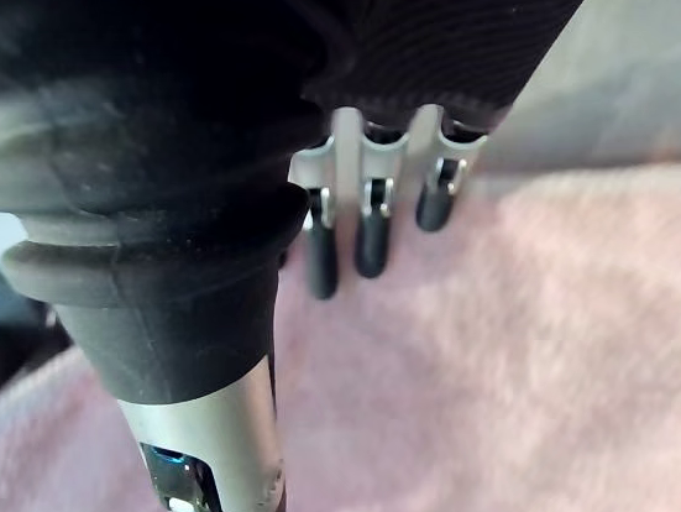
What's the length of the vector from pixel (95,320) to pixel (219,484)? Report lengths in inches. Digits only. 1.9
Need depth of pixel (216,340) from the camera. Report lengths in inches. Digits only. 2.7
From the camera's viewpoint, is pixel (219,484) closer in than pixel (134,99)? No
